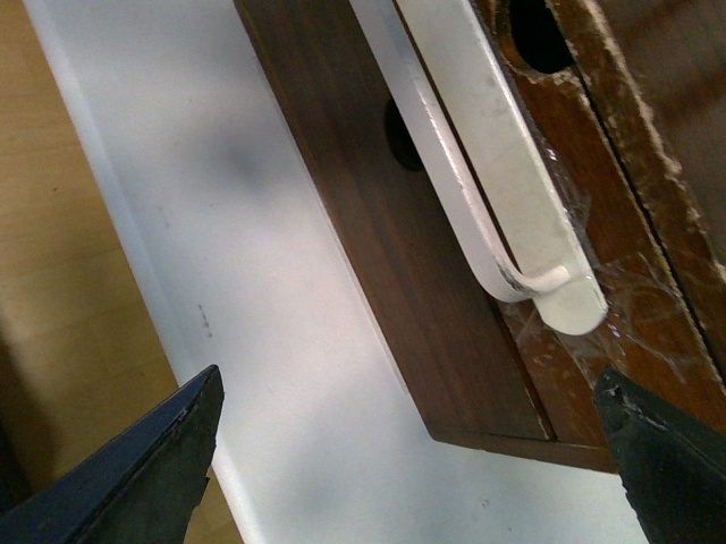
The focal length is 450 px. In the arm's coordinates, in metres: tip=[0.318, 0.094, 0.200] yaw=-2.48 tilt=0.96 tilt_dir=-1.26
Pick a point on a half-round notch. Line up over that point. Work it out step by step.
Half-round notch: pixel (535, 32)
Where the gripper would land: (222, 415)
Offset right in the picture: about 0.056 m
Offset up in the picture: about 0.127 m
Picture right, in the arm's axes = (cos(yaw), sin(yaw)) = (cos(-2.48), sin(-2.48)) = (-0.789, -0.614)
Picture up, in the arm's axes = (-sin(yaw), cos(yaw)) = (0.614, -0.789)
Move = offset right * picture right + offset up * picture up = 0.056 * (-0.789, -0.614) + 0.127 * (0.614, -0.789) = (0.034, -0.135) m
Goal = tip + move = (0.318, 0.094) + (0.034, -0.135) = (0.352, -0.041) m
Length of the move = sqrt(0.034^2 + (-0.135)^2) = 0.139 m
Lined up to begin with (within 0.02 m)? 0.139 >= 0.02, so no
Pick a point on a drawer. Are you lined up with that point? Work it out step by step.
Drawer: pixel (591, 158)
Where the gripper would land: (222, 415)
Offset right in the picture: about 0.072 m
Offset up in the picture: about 0.078 m
Picture right, in the arm's axes = (cos(yaw), sin(yaw)) = (cos(-2.48), sin(-2.48)) = (-0.789, -0.614)
Picture up, in the arm's axes = (-sin(yaw), cos(yaw)) = (0.614, -0.789)
Move = offset right * picture right + offset up * picture up = 0.072 * (-0.789, -0.614) + 0.078 * (0.614, -0.789) = (-0.009, -0.106) m
Goal = tip + move = (0.318, 0.094) + (-0.009, -0.106) = (0.309, -0.012) m
Length of the move = sqrt((-0.009)^2 + (-0.106)^2) = 0.106 m
Lined up (within 0.02 m)? 0.106 >= 0.02, so no
